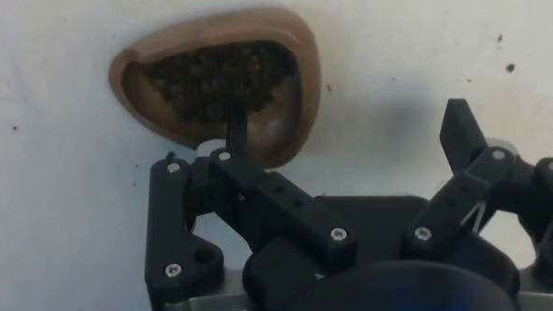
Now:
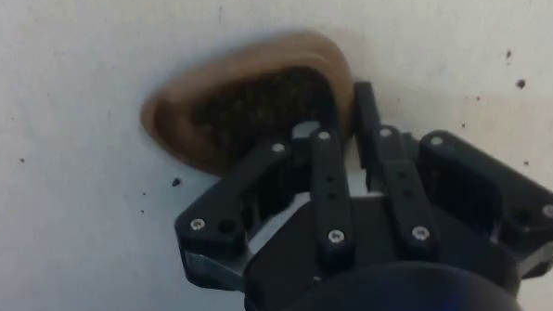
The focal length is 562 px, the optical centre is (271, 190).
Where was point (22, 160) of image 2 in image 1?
[17, 131]
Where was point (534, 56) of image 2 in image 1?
[524, 41]
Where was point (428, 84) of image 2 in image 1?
[422, 65]
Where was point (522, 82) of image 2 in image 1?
[512, 66]
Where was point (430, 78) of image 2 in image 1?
[424, 59]
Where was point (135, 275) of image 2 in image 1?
[125, 251]
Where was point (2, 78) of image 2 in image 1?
[1, 46]
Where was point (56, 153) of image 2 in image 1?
[51, 125]
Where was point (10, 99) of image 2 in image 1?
[8, 68]
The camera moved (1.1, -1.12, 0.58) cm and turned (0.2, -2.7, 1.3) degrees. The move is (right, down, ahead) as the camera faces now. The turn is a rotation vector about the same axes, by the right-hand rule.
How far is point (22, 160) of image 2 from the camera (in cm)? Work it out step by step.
Match in image 1: (17, 131)
Lens distortion: small
Without the rotation = (17, 131) rotated by (-0.2, 2.7, -1.3) degrees = (47, 139)
Shift in x = 47 - 22 = 25 px
Pixels from centre = 47 - 271 = -224 px
Depth = (focal length * move right - pixels from centre * move ahead) / shift = (562 * 1.1 - (-224) * 0.58) / 25 = (618.2 - (-129.92)) / 25 = 748.12 / 25 = 29.9 cm
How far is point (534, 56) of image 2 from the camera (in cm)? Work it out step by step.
Match in image 1: (524, 41)
Lens distortion: small
Without the rotation = (524, 41) rotated by (-0.2, 2.7, -1.3) degrees = (553, 34)
Shift in y = 34 - 56 = -22 px
Pixels from centre = 34 - 190 = -156 px
Depth = (focal length * move down - pixels from centre * move ahead) / shift = (562 * (-1.12) - (-156) * 0.58) / (-22) = (-629.44 - (-90.48)) / (-22) = -538.96 / (-22) = 24.5 cm
